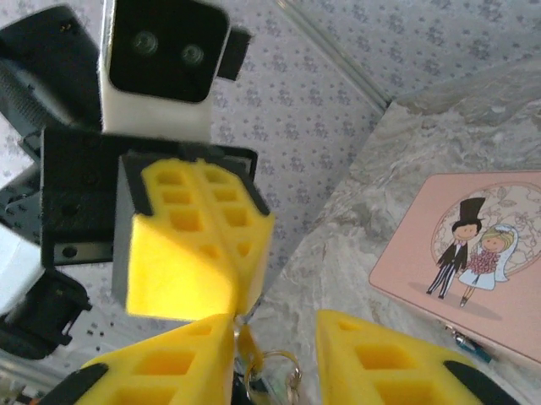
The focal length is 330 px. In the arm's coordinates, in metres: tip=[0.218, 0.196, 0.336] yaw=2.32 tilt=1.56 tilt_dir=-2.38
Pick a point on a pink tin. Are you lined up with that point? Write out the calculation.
Pink tin: pixel (507, 245)
Spot straight below the gripper: below the image
Offset right in the image ≈ 0.073 m
Offset up in the image ≈ 0.187 m
Image right, in the arm's axes = (cos(yaw), sin(yaw)) = (cos(2.32), sin(2.32)) = (-0.681, 0.732)
Image up, in the arm's axes = (-sin(yaw), cos(yaw)) = (-0.732, -0.681)
Move = offset right × image right + offset up × image up = 0.073 × (-0.681, 0.732) + 0.187 × (-0.732, -0.681) = (-0.187, -0.074) m
Goal = tip + move = (0.218, 0.196) + (-0.187, -0.074) = (0.031, 0.122) m
Length of the move = √((-0.187)² + (-0.074)²) = 0.201 m
Lined up (within 0.02 m)? 0.201 ≥ 0.02, so no
